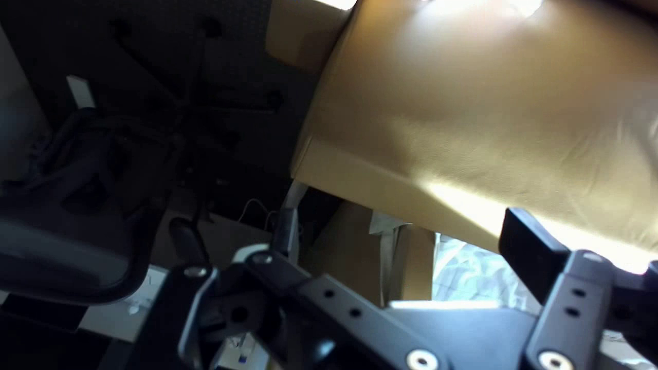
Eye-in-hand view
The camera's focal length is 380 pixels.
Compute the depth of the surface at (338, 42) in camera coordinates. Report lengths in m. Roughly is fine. The depth is 0.51 m.
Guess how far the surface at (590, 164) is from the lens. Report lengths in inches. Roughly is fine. The surface at (590, 164) sits about 20 in away.
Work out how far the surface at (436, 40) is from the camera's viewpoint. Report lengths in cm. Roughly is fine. That's 50 cm.
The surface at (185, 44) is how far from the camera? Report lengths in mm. Roughly 1208 mm from the viewpoint.
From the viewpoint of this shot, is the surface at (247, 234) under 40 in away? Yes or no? No
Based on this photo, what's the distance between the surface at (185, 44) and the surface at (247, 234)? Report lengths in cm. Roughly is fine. Just about 108 cm.
